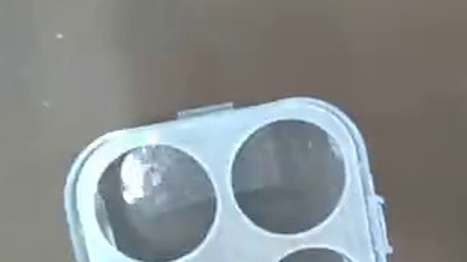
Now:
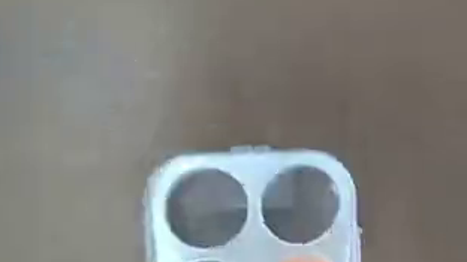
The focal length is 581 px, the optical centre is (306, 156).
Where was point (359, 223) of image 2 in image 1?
[378, 191]
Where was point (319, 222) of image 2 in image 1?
[323, 198]
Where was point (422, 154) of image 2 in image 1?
[448, 85]
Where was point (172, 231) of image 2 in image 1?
[115, 245]
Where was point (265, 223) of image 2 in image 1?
[244, 213]
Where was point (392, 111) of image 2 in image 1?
[398, 32]
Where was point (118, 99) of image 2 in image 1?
[14, 74]
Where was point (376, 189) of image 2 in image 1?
[393, 142]
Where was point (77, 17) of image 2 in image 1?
out of view
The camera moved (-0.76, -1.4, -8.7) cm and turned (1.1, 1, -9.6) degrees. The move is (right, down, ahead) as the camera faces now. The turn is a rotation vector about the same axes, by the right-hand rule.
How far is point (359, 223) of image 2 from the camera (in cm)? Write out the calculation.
Same point in image 1: (378, 191)
Lens distortion: small
Without the rotation = (378, 191) rotated by (-1.1, -1, 9.6) degrees = (360, 213)
Shift in y = 213 - 223 = -10 px
Pixels from centre = 213 - 156 = 57 px
Depth = (focal length * move down - pixels from centre * move ahead) / shift = (581 * (-1.4) - 57 * (-8.7)) / (-10) = (-813.4 - (-495.9)) / (-10) = -317.5 / (-10) = 31.8 cm
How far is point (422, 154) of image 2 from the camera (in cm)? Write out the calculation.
Same point in image 1: (448, 85)
Lens distortion: small
Without the rotation = (448, 85) rotated by (-1.1, -1, 9.6) degrees = (446, 120)
Shift in y = 120 - 154 = -34 px
Pixels from centre = 120 - 156 = -36 px
Depth = (focal length * move down - pixels from centre * move ahead) / shift = (581 * (-1.4) - (-36) * (-8.7)) / (-34) = (-813.4 - 313.2) / (-34) = -1126.6 / (-34) = 33.1 cm
